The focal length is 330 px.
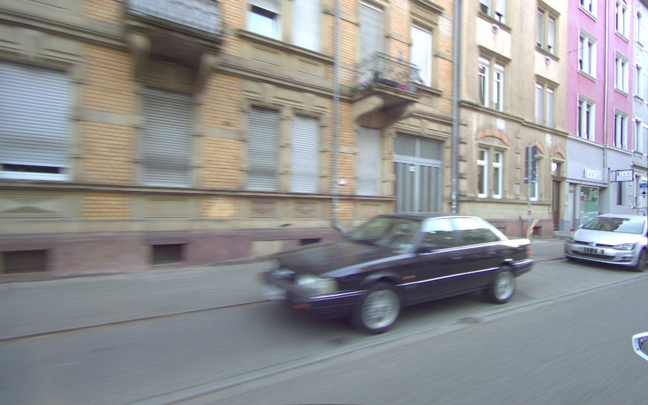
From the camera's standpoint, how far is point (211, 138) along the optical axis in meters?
7.53

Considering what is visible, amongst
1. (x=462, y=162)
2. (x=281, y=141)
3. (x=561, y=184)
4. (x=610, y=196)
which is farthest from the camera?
(x=610, y=196)

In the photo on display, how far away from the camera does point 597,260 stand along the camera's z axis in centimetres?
995

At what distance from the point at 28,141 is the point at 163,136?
2228 millimetres

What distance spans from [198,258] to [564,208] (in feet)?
59.3

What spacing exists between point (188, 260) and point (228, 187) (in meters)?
1.82

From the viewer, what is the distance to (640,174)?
2089 centimetres

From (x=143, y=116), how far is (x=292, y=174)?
12.0 feet

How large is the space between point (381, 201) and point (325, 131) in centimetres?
277

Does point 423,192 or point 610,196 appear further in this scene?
point 610,196

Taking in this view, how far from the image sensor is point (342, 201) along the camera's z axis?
954 centimetres

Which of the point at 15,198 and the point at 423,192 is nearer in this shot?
the point at 15,198

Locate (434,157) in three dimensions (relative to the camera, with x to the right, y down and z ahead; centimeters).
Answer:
(392, -167, 1213)

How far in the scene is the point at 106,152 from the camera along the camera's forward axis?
21.3 ft

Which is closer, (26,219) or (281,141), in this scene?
(26,219)

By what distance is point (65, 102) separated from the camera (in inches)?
247

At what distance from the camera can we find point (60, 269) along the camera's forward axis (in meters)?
5.94

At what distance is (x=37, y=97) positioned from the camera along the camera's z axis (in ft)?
19.9

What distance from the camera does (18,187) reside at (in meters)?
5.76

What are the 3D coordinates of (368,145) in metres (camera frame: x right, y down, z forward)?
(1.30, -1.76, 10.30)

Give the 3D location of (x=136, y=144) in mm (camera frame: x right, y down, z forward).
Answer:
(-3893, -1182, 6802)

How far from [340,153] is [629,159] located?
76.1 feet

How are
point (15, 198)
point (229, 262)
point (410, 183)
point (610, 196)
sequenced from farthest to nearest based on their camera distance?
1. point (610, 196)
2. point (410, 183)
3. point (229, 262)
4. point (15, 198)
